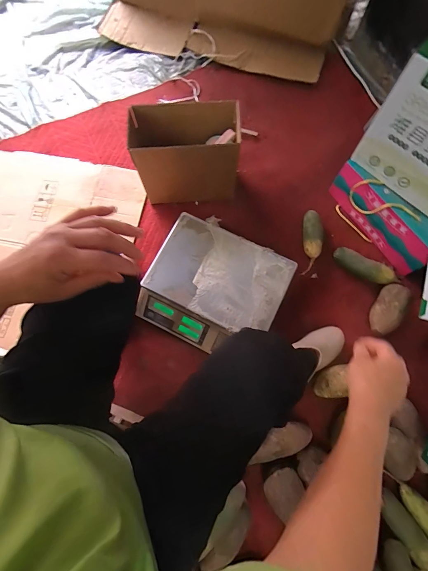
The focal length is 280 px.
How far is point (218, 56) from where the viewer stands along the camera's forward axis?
1.02 meters

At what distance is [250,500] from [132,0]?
1.67 m

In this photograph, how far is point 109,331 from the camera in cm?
51.4

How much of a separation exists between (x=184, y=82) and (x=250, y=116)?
26.8 centimetres

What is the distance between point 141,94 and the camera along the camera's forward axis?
3.370ft

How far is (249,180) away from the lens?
2.804ft

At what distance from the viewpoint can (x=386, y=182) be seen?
0.72m

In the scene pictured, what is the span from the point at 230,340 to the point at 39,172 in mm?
933

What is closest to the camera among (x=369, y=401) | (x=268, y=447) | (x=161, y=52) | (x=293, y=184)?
(x=369, y=401)

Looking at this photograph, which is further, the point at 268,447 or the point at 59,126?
the point at 59,126

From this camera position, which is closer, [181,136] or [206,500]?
[206,500]

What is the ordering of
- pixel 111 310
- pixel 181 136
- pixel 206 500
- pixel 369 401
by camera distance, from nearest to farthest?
1. pixel 369 401
2. pixel 206 500
3. pixel 111 310
4. pixel 181 136

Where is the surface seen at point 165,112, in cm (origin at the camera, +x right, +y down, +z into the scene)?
(-12.2, -44.0, 71.0)

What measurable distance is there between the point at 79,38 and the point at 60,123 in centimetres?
50.1

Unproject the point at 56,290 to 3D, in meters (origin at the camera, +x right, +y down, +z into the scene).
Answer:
(-0.154, 0.005, 0.274)

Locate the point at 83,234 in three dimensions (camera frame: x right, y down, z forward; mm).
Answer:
(-127, -50, 271)

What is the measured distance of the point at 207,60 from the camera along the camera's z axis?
1.03 meters

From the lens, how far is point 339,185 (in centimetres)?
82.4

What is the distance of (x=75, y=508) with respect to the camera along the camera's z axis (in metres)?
0.22

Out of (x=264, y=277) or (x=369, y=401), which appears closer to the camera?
(x=369, y=401)

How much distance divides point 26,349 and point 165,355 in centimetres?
34.8

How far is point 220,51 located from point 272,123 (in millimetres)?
362

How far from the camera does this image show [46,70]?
1086mm
